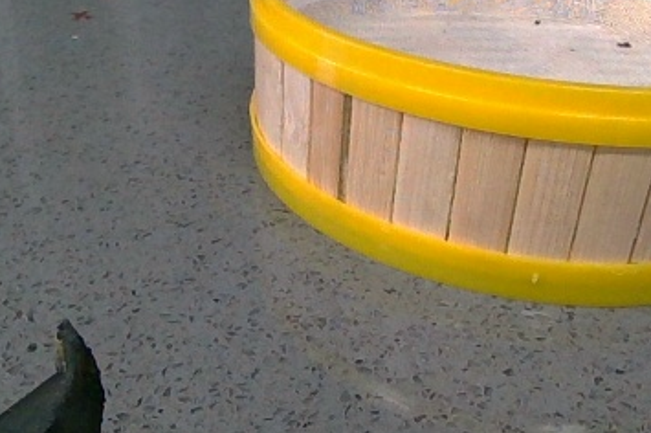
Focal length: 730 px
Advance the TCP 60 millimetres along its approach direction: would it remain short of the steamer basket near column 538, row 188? Yes
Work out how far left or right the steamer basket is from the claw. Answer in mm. Right by 48 millimetres
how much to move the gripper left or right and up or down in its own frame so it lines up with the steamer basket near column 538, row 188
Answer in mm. Right by 48 millimetres, down by 22 millimetres
